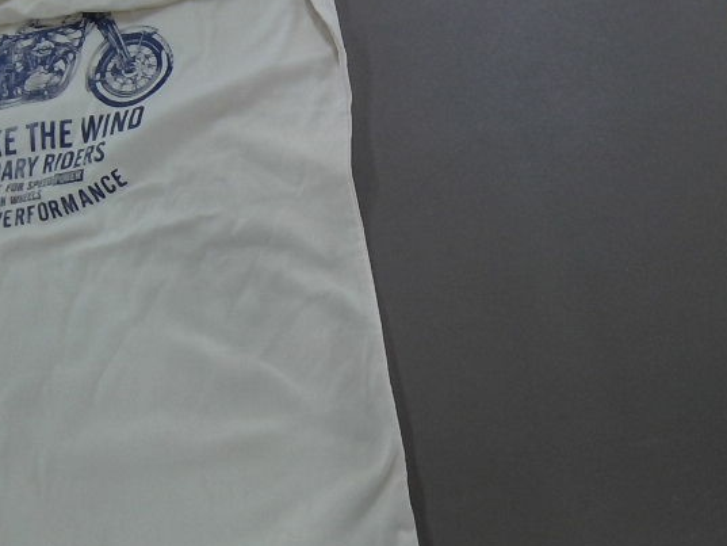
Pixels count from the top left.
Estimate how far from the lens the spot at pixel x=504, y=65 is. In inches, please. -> ~13.0 inches.
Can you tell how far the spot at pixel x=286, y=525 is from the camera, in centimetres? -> ~28.5 centimetres.
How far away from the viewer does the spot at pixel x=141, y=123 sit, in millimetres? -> ~348 millimetres.
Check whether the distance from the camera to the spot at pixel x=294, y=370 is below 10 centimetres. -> Nope.
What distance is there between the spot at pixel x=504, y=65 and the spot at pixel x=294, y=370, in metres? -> ~0.193 metres.
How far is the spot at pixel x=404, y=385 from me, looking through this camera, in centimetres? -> ~29.5 centimetres.
